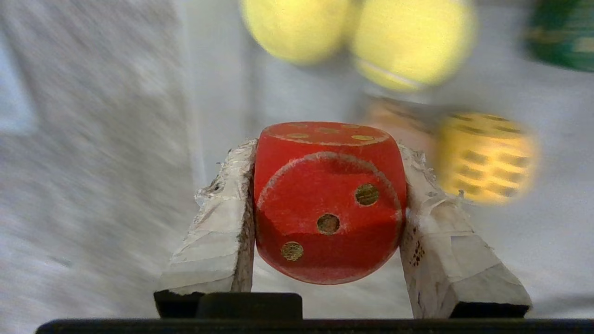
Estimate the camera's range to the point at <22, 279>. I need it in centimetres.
46
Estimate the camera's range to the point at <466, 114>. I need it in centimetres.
23
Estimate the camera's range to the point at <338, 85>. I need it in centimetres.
24
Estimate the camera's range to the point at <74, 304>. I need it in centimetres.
47
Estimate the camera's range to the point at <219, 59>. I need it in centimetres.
25
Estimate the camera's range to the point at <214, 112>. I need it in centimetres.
27
